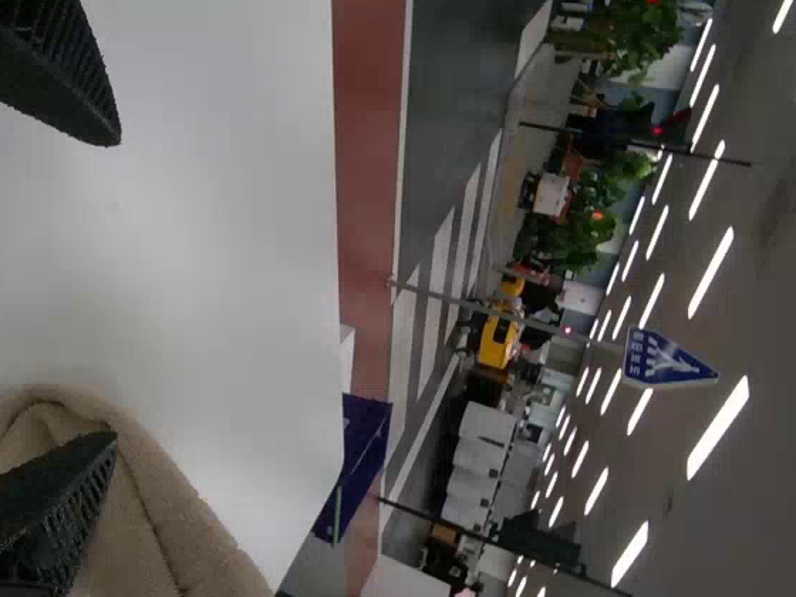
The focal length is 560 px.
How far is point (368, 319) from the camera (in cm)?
382.4
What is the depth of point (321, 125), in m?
0.53
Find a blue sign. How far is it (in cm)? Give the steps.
Location: (658, 364)
Endpoints: (626, 355), (716, 373)
Size in pixels = sqrt((716 - 626)^2 + (373 - 355)^2) = 92 px
Actual size ≈ 49.6 cm
Distance from the camera = focal length * actual size / size in pixels = 560 * 49.6 / 92 = 301.9 cm
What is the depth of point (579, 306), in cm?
1007.6
